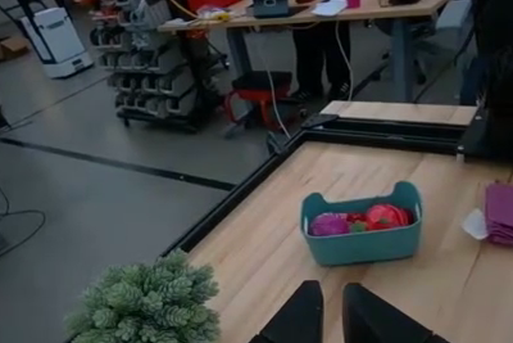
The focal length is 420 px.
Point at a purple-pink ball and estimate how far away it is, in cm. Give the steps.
Location: (327, 225)
Edge pixels: (309, 224), (349, 224)
Size in pixels = 349 - 309 = 40 px
Real size ≈ 5.2 cm
Depth = focal length · real size / size in pixels = 420 · 5.2 / 40 = 54.6 cm
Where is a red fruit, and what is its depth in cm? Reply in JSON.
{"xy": [385, 217], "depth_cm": 52.9}
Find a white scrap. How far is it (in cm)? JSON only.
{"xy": [473, 225], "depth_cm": 52.8}
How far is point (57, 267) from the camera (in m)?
2.148
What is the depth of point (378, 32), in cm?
363.4
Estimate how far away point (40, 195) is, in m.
2.831
